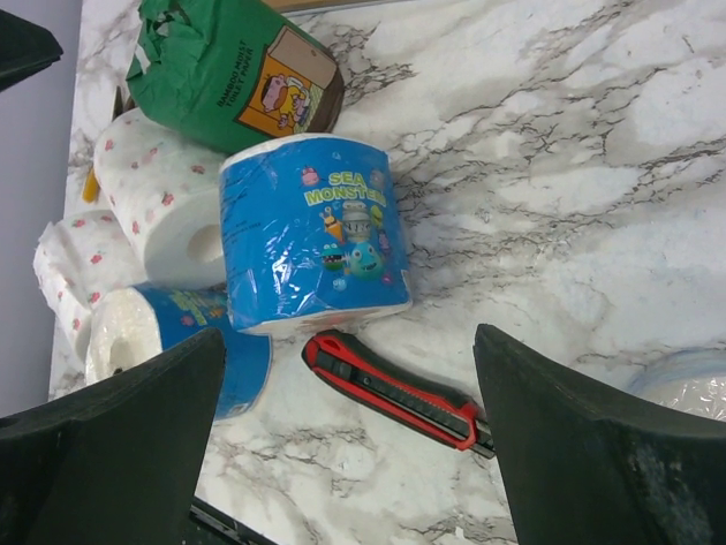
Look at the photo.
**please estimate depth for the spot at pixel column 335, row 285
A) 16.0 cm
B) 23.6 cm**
B

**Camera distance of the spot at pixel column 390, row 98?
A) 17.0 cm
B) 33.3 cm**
B

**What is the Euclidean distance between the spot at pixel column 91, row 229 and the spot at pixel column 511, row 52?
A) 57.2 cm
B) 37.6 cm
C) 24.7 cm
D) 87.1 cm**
B

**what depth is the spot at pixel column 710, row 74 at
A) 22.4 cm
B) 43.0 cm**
A

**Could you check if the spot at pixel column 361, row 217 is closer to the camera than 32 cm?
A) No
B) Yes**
B

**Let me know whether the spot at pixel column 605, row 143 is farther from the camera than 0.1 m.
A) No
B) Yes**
B

